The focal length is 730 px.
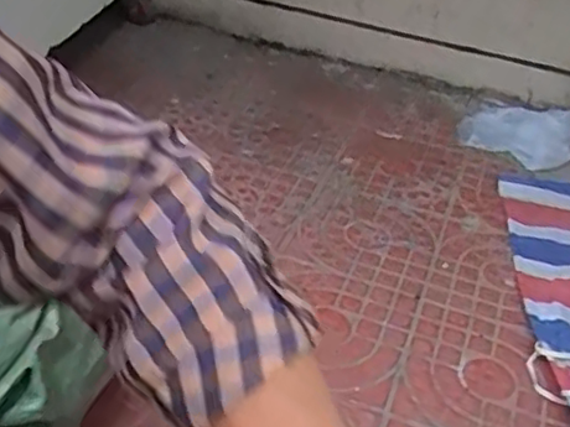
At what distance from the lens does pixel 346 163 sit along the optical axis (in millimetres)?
1455

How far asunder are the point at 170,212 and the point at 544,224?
117.1 cm

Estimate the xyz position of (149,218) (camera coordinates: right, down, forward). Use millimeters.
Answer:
(-56, 2, 303)

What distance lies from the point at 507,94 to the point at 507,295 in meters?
0.636

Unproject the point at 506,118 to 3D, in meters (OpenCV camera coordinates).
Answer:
(0.486, -0.210, 1.581)

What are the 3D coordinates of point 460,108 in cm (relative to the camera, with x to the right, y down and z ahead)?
(41.3, -24.8, 169.8)

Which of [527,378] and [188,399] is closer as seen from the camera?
[188,399]

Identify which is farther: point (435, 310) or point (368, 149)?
point (368, 149)

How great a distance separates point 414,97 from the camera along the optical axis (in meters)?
1.735

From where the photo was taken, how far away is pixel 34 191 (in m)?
0.264

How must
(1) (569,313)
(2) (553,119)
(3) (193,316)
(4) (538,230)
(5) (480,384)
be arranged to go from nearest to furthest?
(3) (193,316)
(5) (480,384)
(1) (569,313)
(4) (538,230)
(2) (553,119)

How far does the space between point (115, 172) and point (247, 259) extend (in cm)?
6.4

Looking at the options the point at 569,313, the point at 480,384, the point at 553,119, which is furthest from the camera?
the point at 553,119

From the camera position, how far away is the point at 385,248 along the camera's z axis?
1.254 m

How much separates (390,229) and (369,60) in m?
0.510

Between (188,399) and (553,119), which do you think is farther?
(553,119)

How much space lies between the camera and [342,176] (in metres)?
1.425

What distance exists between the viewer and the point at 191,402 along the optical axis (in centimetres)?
29.0

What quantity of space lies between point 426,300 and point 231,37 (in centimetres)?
94.4

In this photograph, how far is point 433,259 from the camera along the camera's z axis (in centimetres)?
124.2

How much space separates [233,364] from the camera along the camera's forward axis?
283 millimetres

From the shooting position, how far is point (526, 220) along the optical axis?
4.480 feet

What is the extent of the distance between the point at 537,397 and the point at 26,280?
87.4 centimetres
